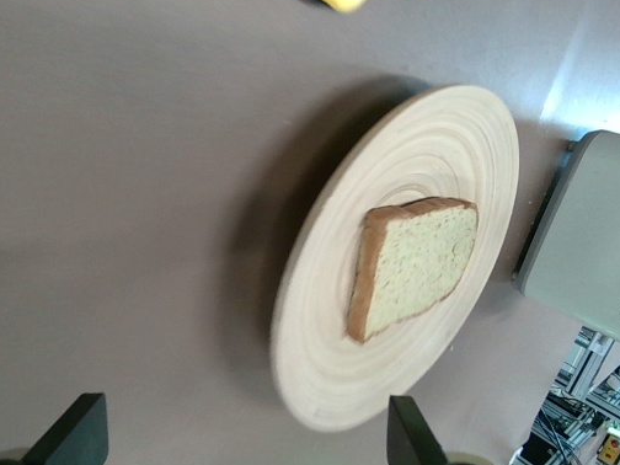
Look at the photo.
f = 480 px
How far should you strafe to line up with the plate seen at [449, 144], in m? That's 0.14 m right.
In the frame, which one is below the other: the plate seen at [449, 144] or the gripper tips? The gripper tips appear below the plate seen at [449, 144] in the frame.
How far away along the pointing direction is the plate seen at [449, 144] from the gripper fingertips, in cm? 21 cm forward.
